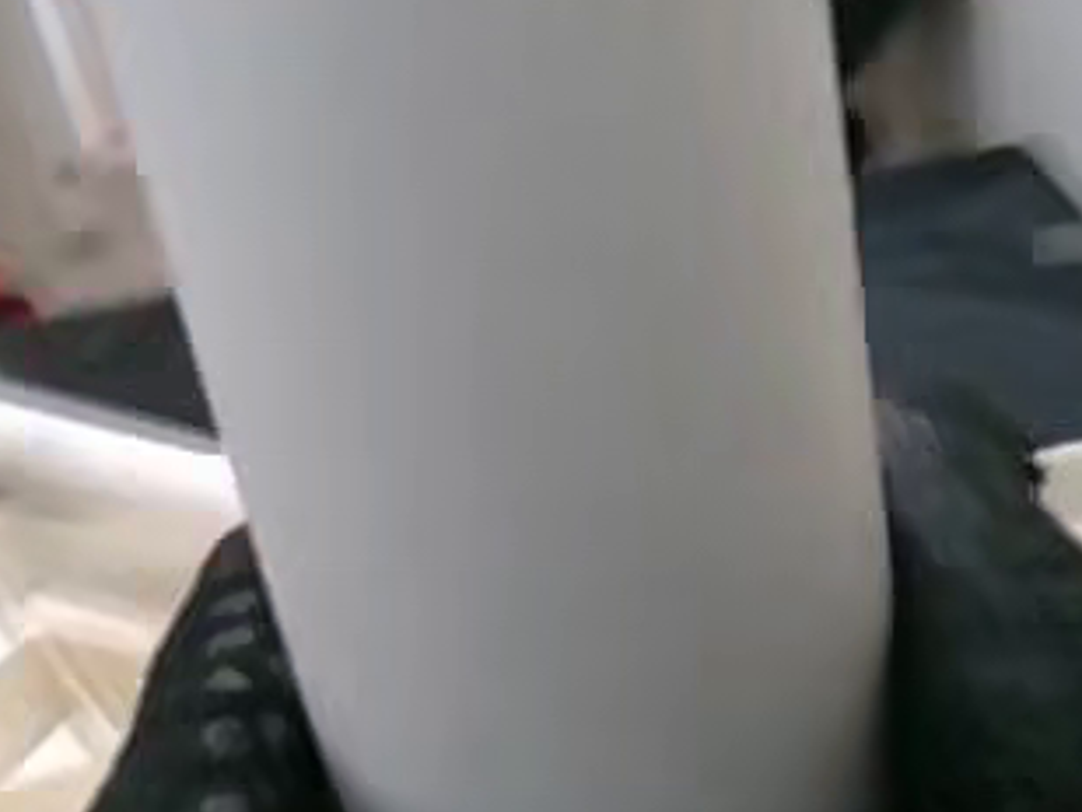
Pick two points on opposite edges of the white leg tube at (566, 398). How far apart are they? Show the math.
Real span: about 2.9 cm
Edges: (227, 437), (864, 364)
Apparent span = sqrt((864 - 227)^2 + (437 - 364)^2) = 641 px
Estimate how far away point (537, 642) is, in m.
0.060
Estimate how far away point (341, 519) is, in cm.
6.1
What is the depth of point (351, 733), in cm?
6.5
